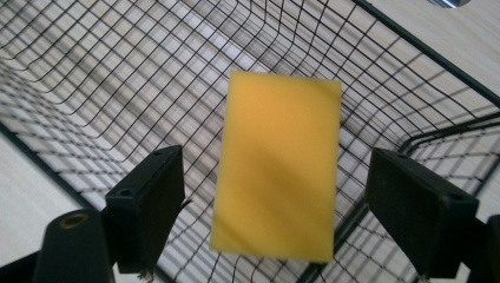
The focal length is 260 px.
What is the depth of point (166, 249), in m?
0.176
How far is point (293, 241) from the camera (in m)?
0.143
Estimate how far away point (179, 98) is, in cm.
18.9
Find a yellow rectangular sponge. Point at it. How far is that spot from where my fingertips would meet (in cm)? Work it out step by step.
Where the fingertips would meet: pixel (269, 156), depth: about 11.2 cm
Yellow rectangular sponge: pixel (272, 219), depth: about 14.5 cm
Ahead = object depth - fingertip depth = 14.5 - 11.2 = 3.3 cm
Right of the fingertips: about 0.4 cm
Down from the fingertips: about 3.8 cm
Straight-line distance = sqrt(ahead^2 + right^2 + down^2) = sqrt(3.3^2 + 0.4^2 + 3.8^2) = 5.0 cm
